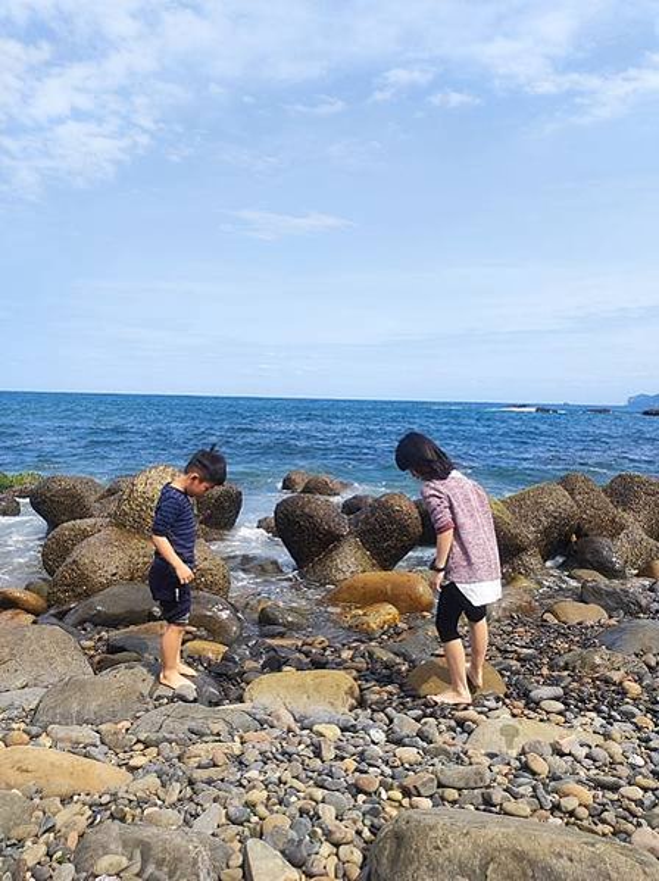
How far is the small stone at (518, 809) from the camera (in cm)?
378.1
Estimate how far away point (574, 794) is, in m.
3.99
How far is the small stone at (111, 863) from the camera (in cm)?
322.9
